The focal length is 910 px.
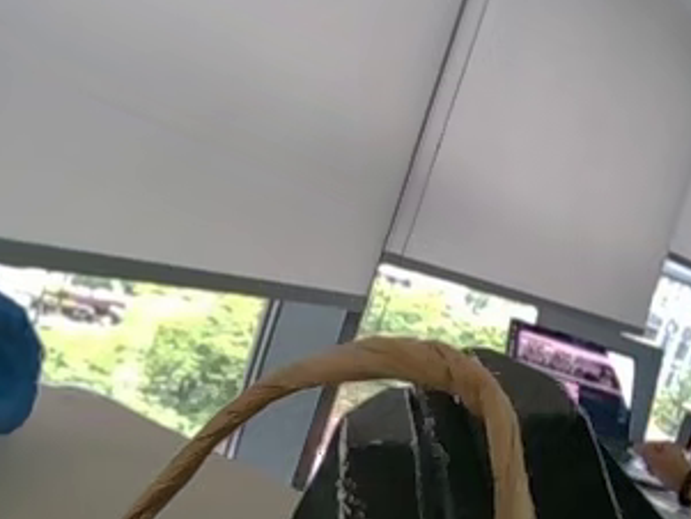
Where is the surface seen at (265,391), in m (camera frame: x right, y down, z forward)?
(-0.009, 0.015, 0.104)

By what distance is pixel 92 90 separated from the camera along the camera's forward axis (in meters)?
0.902

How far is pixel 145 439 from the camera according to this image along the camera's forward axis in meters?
0.869

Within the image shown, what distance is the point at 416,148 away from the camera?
1.276m

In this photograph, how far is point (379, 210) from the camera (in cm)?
126.2

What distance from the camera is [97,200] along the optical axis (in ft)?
3.045

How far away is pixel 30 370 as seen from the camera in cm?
77.1

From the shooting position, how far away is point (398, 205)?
127.5 centimetres

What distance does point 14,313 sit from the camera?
753 millimetres

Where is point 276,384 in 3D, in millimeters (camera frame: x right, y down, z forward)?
(-8, 14, 100)

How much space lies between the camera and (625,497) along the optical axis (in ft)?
0.215

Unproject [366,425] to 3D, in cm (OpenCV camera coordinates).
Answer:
(0.2, 1.4, 7.6)
